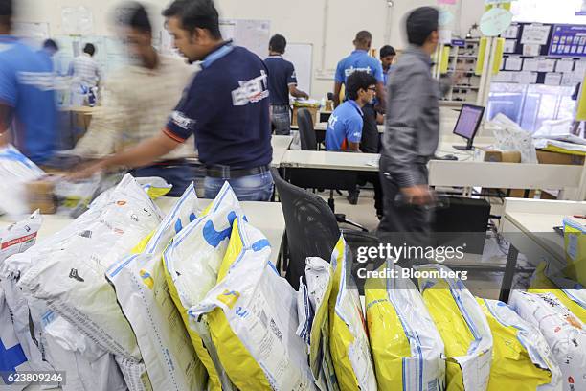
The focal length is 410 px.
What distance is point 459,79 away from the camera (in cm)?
659

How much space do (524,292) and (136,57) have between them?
1684 mm

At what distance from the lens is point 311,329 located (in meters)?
0.72

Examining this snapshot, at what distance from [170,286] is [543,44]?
757cm

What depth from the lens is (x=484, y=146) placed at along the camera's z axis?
3.42m

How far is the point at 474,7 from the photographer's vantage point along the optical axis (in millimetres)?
6480

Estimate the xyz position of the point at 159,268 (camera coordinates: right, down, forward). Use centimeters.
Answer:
(-23, 12, 69)

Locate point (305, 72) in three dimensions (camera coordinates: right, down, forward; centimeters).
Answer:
(22, -206, 683)

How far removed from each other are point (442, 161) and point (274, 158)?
114cm

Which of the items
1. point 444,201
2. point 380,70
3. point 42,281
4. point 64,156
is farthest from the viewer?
point 380,70

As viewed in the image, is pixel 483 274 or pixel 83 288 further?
pixel 483 274

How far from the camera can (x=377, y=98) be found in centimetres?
429

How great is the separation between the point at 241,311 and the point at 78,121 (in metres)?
3.98

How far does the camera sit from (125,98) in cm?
172

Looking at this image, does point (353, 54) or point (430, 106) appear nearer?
point (430, 106)

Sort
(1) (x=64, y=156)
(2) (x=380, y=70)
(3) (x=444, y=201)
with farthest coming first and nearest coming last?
(2) (x=380, y=70), (3) (x=444, y=201), (1) (x=64, y=156)

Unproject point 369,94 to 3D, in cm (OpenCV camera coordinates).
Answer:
(58, -77, 312)

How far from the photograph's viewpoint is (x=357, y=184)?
321 cm

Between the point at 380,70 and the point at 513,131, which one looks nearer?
the point at 513,131

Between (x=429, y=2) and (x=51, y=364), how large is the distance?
281 inches

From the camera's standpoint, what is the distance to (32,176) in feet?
4.46

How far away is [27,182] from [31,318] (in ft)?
2.40

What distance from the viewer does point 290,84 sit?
4395 mm
